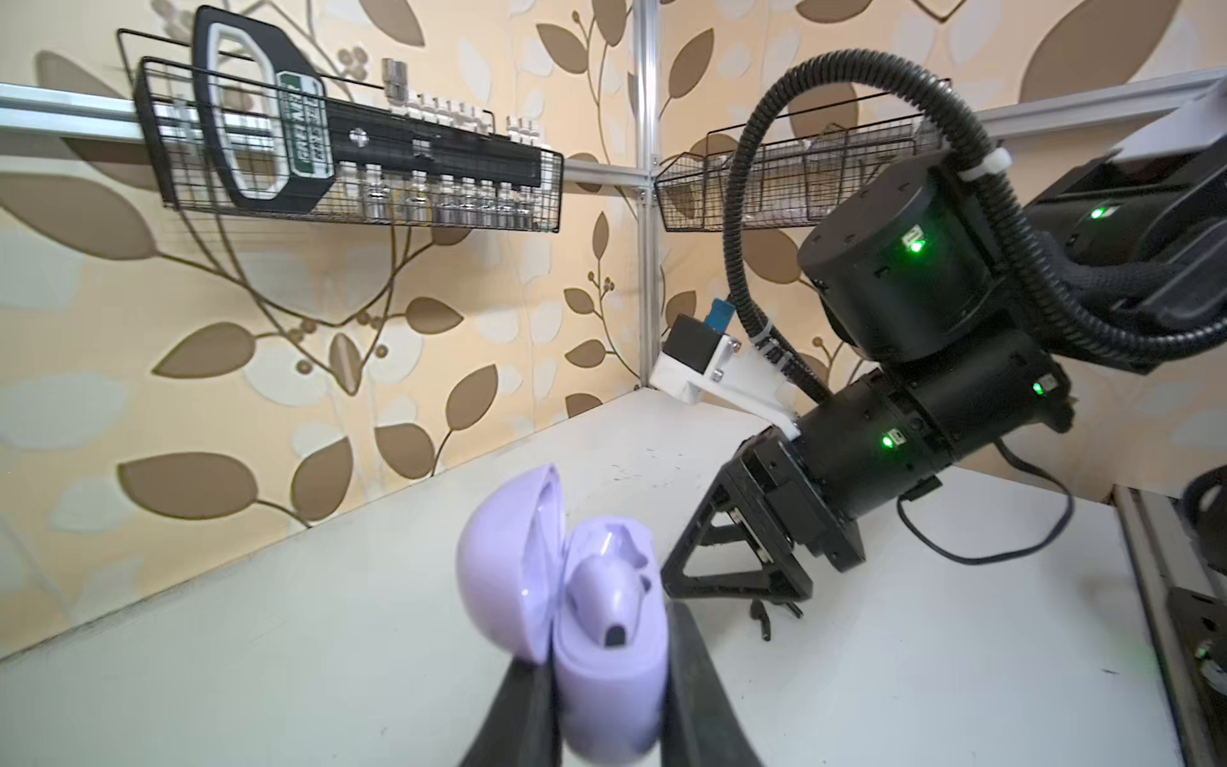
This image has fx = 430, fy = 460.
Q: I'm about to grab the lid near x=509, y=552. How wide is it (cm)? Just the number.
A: 1.9
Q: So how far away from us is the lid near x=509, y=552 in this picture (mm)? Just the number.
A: 76
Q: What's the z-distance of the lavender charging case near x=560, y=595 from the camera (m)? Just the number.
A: 0.080
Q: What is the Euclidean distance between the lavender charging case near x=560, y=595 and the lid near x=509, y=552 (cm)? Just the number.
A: 1.3
